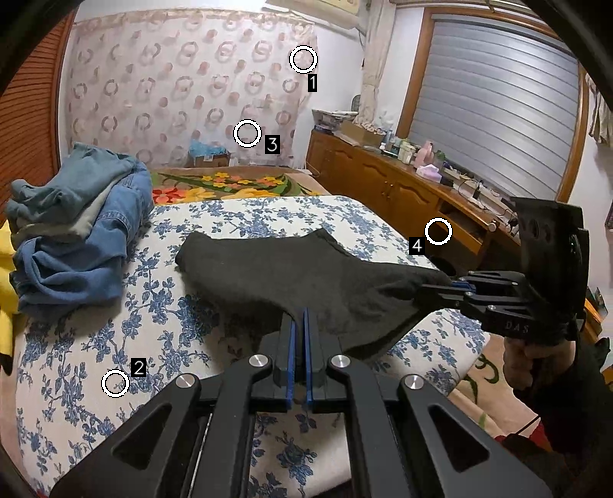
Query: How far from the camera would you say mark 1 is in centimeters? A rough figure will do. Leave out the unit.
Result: 161
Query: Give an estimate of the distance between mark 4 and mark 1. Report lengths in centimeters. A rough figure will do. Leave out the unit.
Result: 187
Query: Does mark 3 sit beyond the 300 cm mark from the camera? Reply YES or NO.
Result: NO
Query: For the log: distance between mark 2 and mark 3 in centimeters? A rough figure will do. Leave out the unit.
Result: 216
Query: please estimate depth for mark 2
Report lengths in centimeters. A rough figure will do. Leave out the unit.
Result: 15
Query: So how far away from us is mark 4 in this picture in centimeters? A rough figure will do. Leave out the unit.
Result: 138
